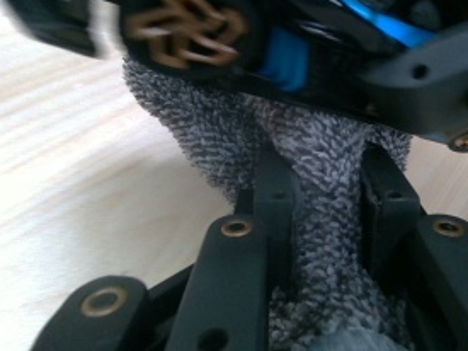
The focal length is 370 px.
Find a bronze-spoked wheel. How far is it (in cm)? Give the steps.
Location: (189, 23)
Endpoints: (121, 10), (260, 44)
Size in pixels = √((260 − 121)² + (44 − 10)²) = 143 px
Actual size ≈ 1.9 cm
Distance = focal length × actual size ÷ size in pixels = 370 × 1.9 ÷ 143 = 4.9 cm
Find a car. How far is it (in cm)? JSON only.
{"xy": [264, 19], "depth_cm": 5.5}
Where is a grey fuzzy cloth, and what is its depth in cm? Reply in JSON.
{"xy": [222, 125], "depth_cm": 9.9}
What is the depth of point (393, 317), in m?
0.07
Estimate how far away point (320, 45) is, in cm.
6.1
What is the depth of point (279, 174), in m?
0.08
